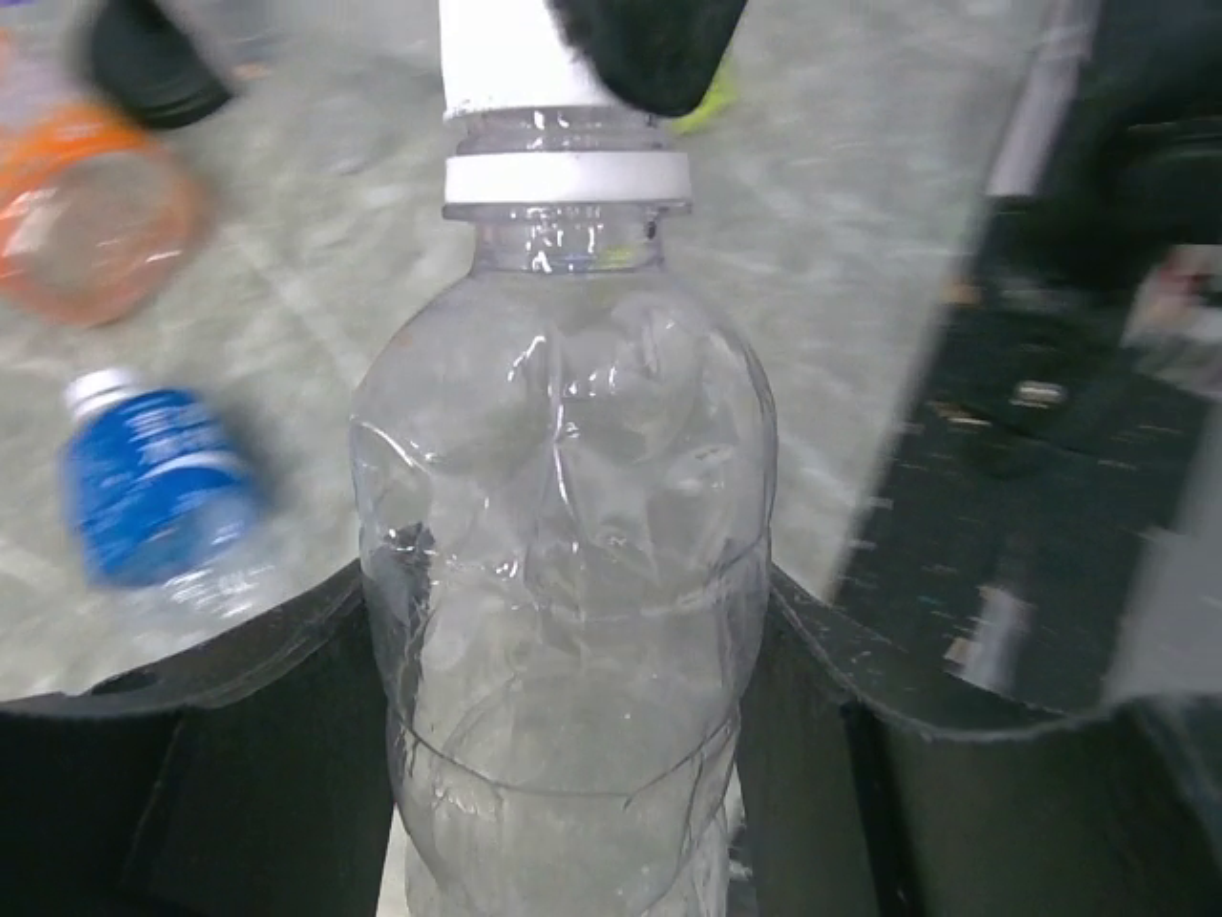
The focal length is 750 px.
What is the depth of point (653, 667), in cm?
8.8
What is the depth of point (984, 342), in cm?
34.6
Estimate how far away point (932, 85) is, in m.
0.395
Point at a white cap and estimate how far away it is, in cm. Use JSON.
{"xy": [100, 390], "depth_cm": 33.9}
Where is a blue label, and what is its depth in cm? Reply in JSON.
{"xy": [159, 491], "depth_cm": 31.0}
